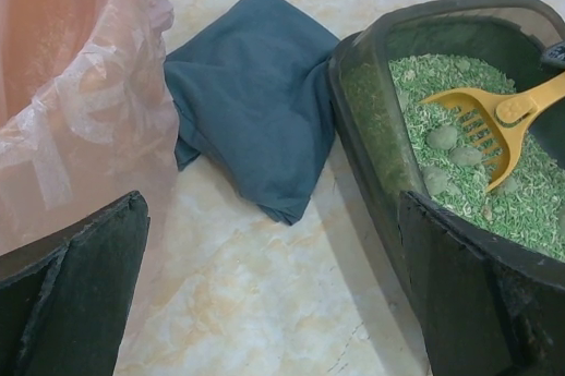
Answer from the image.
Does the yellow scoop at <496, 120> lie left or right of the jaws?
From what I can see, right.

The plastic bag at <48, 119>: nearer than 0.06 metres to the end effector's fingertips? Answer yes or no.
no

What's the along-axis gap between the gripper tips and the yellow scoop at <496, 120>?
About 0.183 metres, forward only.

